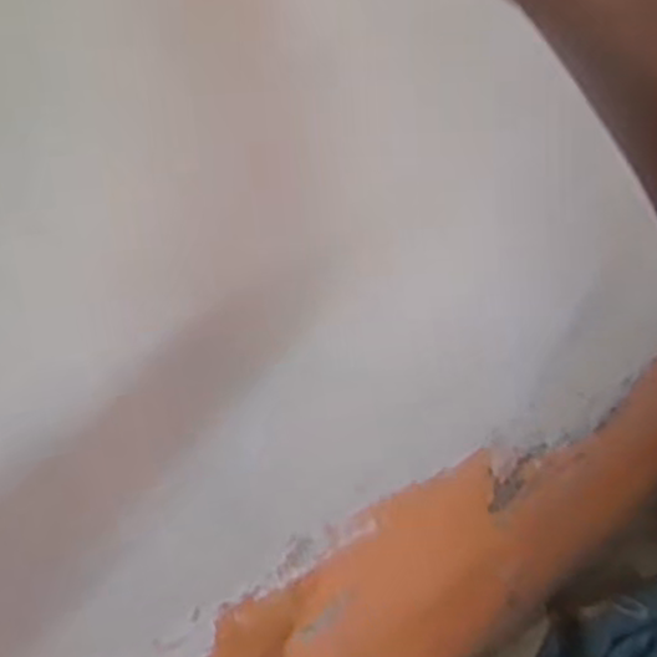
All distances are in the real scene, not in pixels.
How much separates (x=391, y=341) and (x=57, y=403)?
1.043 ft

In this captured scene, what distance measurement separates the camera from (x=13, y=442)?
46.8 centimetres

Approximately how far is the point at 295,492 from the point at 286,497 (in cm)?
1.1

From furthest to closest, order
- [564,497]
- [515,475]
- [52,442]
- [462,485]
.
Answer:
[564,497]
[462,485]
[515,475]
[52,442]

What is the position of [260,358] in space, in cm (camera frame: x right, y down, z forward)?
(-4.6, 2.1, 60.6)

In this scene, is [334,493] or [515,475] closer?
[334,493]

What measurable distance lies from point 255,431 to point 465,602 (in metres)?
1.01

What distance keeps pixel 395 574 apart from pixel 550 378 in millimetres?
518

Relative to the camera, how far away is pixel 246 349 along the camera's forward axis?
572mm

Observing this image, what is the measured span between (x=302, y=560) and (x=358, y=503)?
0.254 ft

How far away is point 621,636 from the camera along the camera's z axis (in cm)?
172.3

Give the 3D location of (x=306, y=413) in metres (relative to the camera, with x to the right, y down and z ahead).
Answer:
(-0.017, 0.068, 0.708)

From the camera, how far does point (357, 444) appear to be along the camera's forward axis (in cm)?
78.8

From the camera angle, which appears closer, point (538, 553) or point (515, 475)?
point (515, 475)

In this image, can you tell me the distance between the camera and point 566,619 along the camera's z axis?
1714 millimetres

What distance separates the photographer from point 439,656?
61.87 inches

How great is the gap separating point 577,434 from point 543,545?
519mm

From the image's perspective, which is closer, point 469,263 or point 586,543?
point 469,263

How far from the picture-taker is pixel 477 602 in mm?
1549

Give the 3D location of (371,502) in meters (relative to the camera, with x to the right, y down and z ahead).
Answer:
(0.042, 0.170, 0.869)

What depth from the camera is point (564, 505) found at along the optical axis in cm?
159.6

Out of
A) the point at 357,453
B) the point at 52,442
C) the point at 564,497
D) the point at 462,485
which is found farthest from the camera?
the point at 564,497

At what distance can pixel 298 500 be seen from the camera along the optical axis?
780 mm
